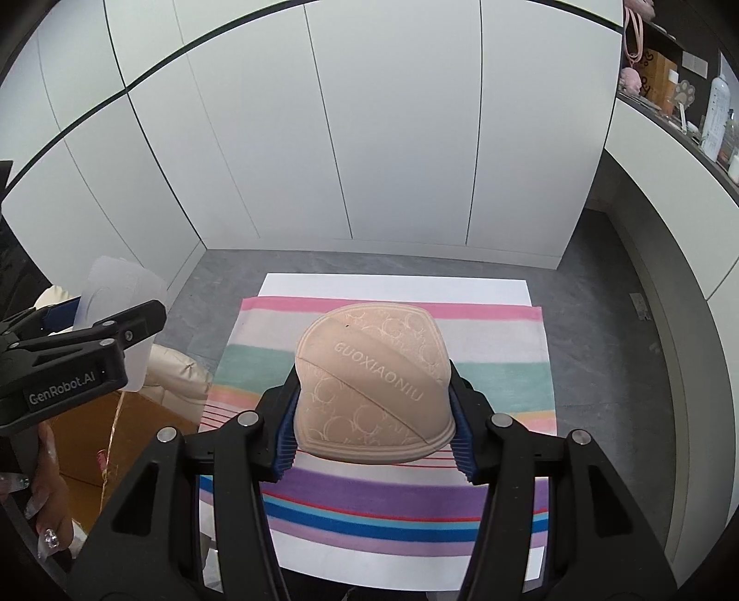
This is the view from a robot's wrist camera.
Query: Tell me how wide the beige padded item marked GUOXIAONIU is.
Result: approximately 5.3 cm
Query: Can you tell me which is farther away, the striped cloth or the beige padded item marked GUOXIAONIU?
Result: the striped cloth
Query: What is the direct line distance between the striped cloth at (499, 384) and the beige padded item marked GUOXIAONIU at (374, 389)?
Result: approximately 38.2 cm
